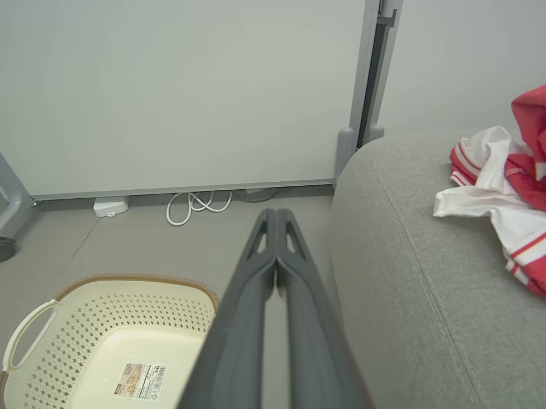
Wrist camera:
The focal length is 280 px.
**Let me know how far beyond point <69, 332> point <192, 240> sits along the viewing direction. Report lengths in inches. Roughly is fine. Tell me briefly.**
I'd say 11 inches.

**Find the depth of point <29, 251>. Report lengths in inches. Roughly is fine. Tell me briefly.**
The depth is 29 inches.

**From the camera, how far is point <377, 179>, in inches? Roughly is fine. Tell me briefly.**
15 inches or so.

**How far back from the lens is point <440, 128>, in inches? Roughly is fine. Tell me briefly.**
28 inches from the camera.

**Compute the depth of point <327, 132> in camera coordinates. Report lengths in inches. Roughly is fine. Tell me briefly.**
Maybe 28 inches.

